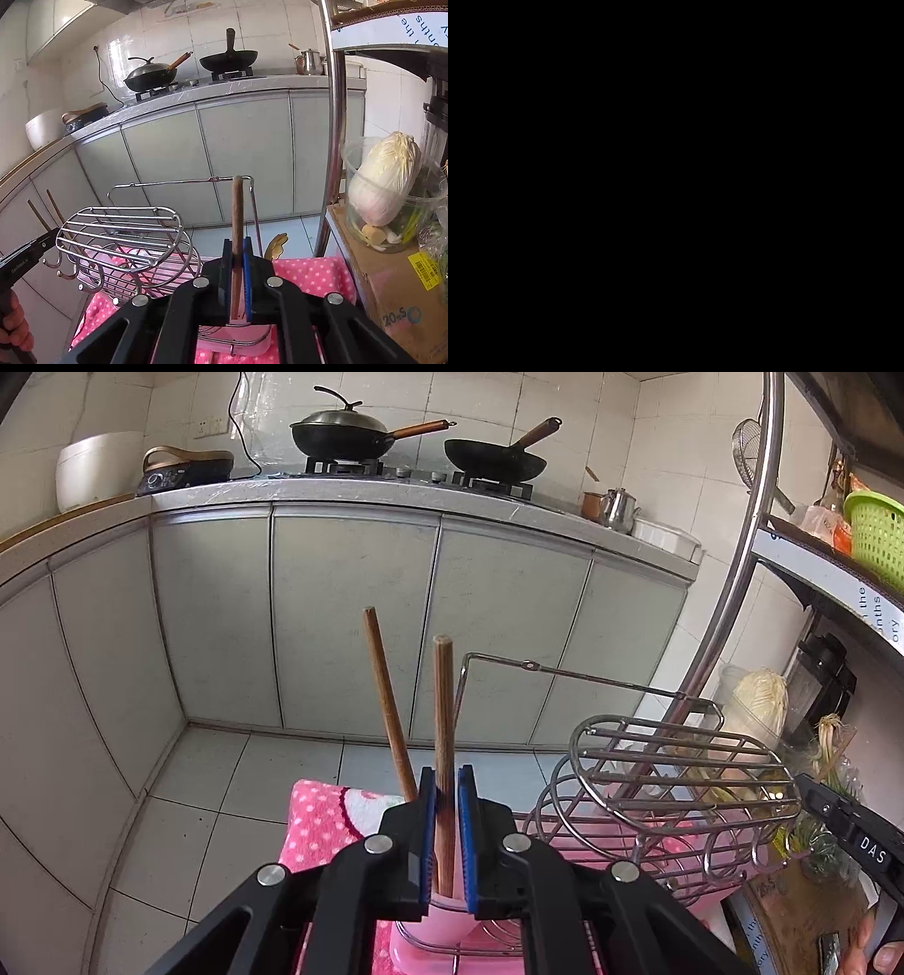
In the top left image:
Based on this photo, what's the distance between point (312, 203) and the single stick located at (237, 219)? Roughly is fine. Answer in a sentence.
My estimate is 103 centimetres.
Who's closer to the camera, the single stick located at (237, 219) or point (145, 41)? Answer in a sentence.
The nearer one is the single stick located at (237, 219).
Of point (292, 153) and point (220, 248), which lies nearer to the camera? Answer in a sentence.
Point (292, 153) is nearer the lens.
